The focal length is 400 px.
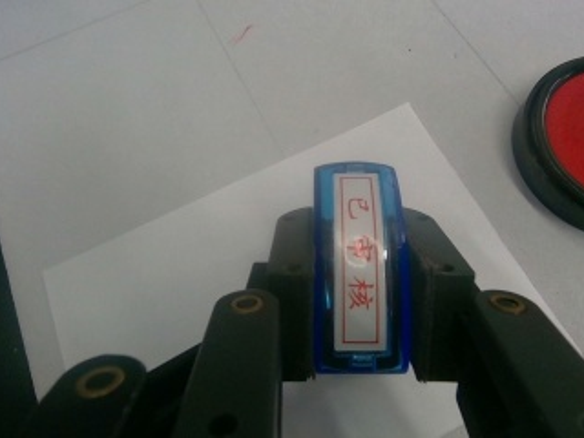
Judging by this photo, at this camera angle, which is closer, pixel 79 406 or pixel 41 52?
pixel 79 406

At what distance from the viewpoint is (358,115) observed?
0.155 metres

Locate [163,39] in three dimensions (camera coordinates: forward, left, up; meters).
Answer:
(0.177, 0.056, 0.079)

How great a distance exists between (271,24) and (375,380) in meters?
0.150

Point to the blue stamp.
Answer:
(360,269)

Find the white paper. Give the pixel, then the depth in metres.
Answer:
(205,265), 0.141 metres

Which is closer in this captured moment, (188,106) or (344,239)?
(344,239)

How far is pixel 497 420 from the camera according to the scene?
0.059 meters

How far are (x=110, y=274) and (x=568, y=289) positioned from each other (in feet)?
0.514

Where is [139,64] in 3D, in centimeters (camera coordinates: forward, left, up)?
(17.4, 6.5, 6.6)

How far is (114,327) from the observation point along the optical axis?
0.137 meters

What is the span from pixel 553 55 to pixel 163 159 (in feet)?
0.538

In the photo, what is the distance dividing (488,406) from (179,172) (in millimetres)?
128

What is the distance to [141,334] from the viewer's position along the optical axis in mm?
135

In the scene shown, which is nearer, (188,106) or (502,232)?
(502,232)

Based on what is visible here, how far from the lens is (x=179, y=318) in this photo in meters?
0.136

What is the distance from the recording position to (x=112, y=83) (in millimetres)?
172

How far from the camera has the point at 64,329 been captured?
0.139m

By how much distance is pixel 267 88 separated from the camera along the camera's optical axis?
0.163 metres
